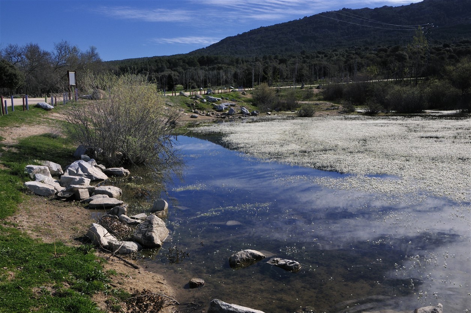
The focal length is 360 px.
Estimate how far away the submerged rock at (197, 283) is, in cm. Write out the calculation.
Edge pixels: (188, 284), (204, 281)
True span ≈ 33.4 cm
Span in pixels = √((204 − 188)² + (284 − 281)²) = 16 px
Distance from the camera = focal length × true span / span in pixels = 360 × 33.4 / 16 = 751.5 cm
